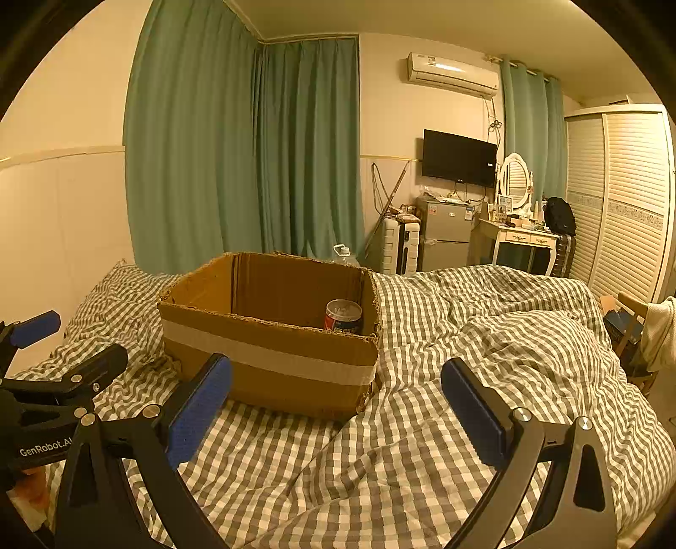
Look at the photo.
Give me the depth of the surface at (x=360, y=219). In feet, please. 7.5 ft
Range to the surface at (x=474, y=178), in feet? 6.7 ft
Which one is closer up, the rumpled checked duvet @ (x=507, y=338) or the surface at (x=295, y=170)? The rumpled checked duvet @ (x=507, y=338)
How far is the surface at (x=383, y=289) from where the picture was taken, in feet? 2.1 ft
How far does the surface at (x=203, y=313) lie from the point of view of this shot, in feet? 0.9 ft
